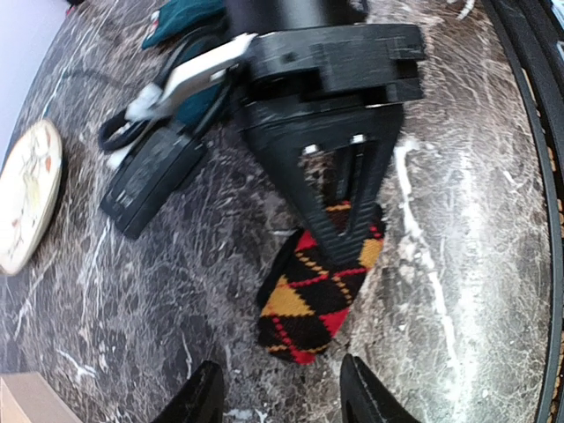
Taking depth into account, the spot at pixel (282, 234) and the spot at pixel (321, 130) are 9.2 centimeters apart.
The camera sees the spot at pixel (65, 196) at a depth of 27.8 centimeters.
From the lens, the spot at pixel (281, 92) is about 10.6 centimeters away.
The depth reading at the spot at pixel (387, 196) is 17.4 centimeters.
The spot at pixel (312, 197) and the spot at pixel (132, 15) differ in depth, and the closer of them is the spot at pixel (312, 197).
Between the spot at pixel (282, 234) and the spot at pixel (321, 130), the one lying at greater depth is the spot at pixel (282, 234).
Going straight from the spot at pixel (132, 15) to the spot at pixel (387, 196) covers 41.6 centimeters.
